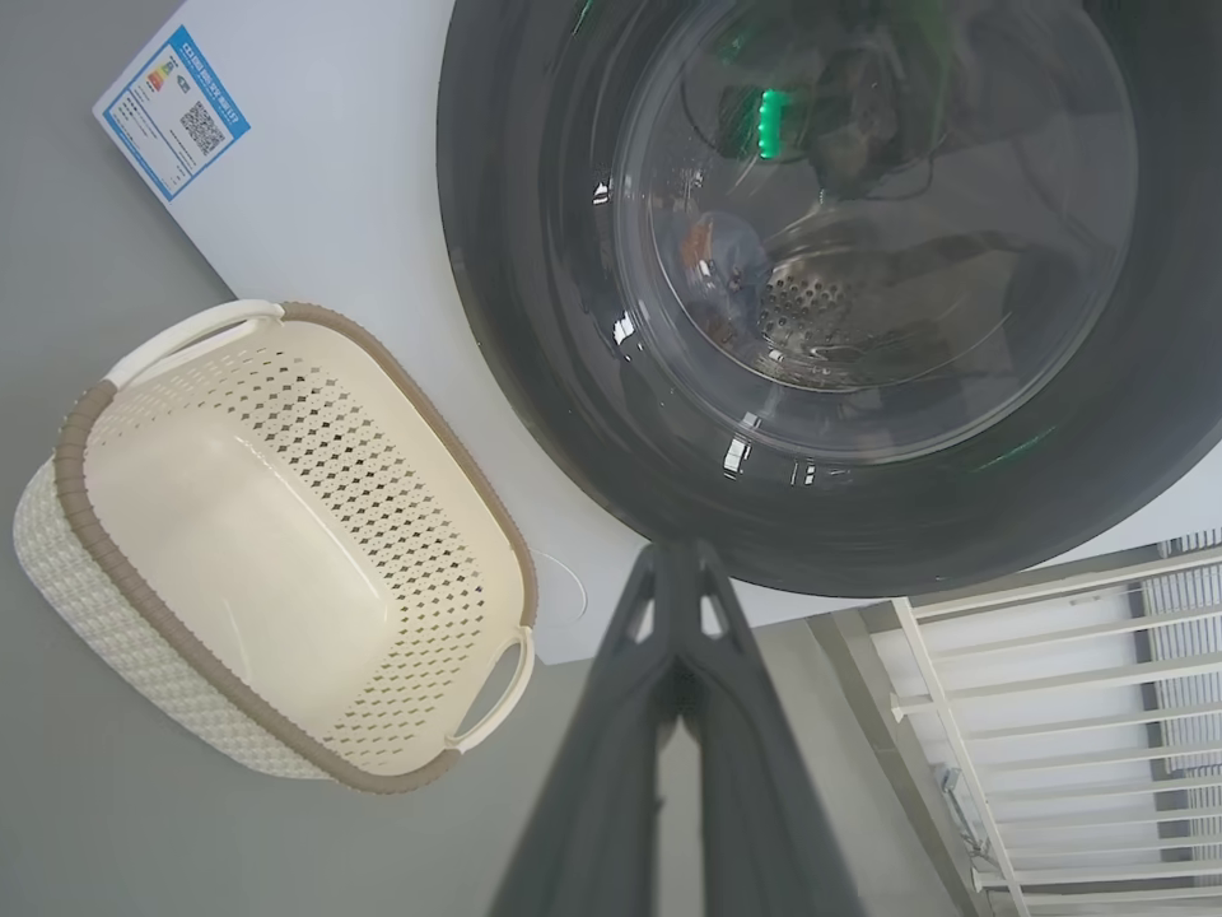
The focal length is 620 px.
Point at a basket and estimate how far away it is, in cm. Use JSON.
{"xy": [273, 552], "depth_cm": 48.0}
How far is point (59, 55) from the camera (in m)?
0.410
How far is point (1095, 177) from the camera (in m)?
0.337
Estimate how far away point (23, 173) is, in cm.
38.1
